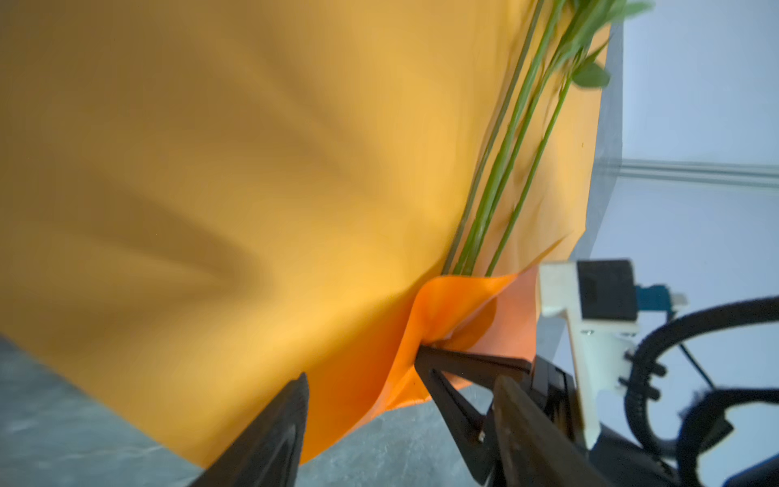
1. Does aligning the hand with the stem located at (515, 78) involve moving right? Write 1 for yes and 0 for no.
1
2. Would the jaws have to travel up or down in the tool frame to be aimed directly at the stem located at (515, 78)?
up
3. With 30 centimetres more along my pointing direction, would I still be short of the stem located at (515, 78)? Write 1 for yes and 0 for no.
0
